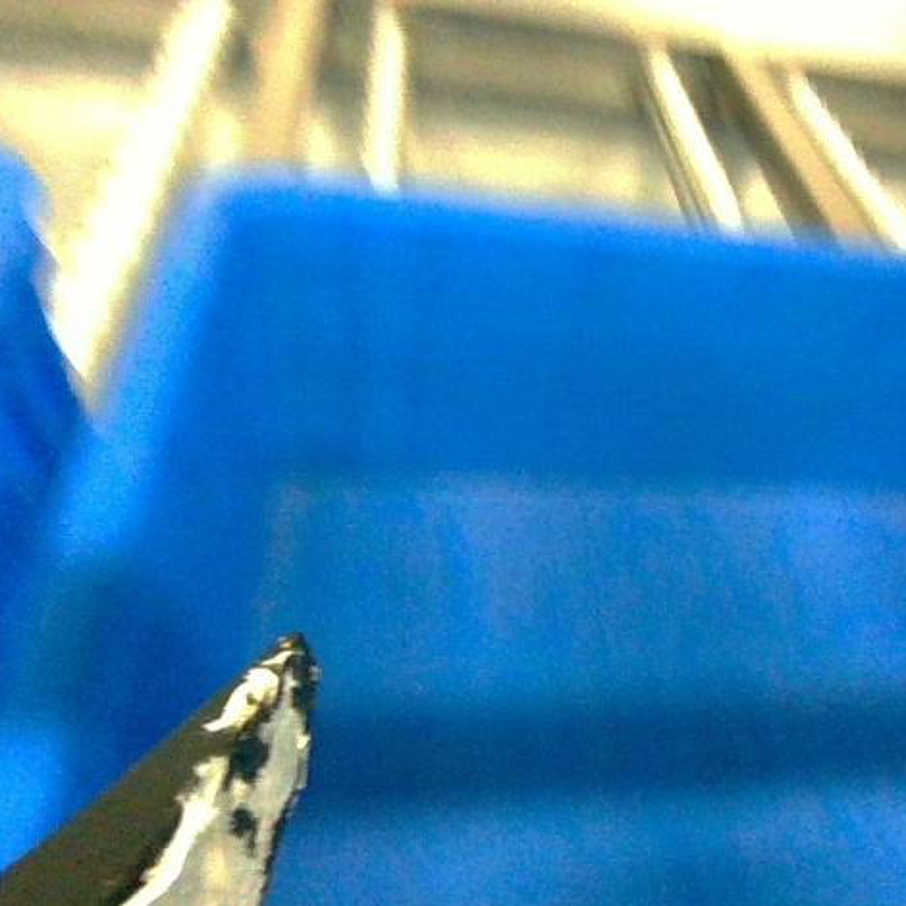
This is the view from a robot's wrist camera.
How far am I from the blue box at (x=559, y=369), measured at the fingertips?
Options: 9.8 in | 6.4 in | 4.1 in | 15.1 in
9.8 in
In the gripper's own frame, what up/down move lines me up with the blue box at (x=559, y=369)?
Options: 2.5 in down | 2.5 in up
2.5 in down
